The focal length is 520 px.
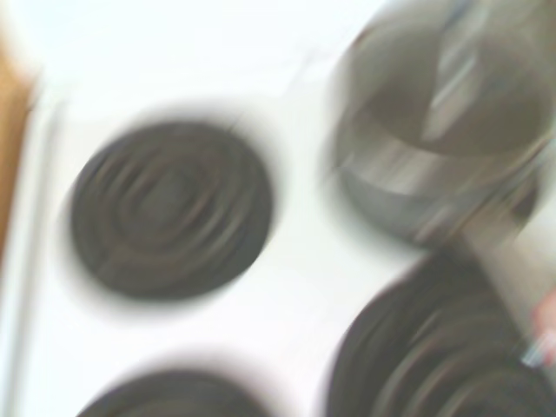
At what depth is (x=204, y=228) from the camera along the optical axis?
43.5 cm

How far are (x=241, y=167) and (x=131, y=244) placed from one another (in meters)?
0.114

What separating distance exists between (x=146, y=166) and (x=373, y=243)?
0.690 feet

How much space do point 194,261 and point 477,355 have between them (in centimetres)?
22.1

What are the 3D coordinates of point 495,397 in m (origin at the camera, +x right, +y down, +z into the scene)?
(0.134, 0.119, 0.336)

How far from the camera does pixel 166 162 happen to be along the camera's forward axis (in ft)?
1.524

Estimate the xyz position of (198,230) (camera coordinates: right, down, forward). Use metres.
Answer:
(-0.072, 0.016, 0.434)

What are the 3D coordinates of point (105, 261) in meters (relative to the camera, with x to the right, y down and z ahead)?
(-0.147, 0.041, 0.428)

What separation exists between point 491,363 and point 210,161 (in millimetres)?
275

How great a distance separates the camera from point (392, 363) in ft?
1.163

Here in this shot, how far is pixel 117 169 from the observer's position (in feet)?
1.522

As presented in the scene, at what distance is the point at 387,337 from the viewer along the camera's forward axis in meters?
0.364

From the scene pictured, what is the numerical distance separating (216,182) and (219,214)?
3.1 cm

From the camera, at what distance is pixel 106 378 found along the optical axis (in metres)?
0.387

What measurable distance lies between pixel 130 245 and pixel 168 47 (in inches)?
8.38

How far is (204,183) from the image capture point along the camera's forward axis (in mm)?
453

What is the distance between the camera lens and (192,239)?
431 millimetres

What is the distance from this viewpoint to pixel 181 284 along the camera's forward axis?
415mm
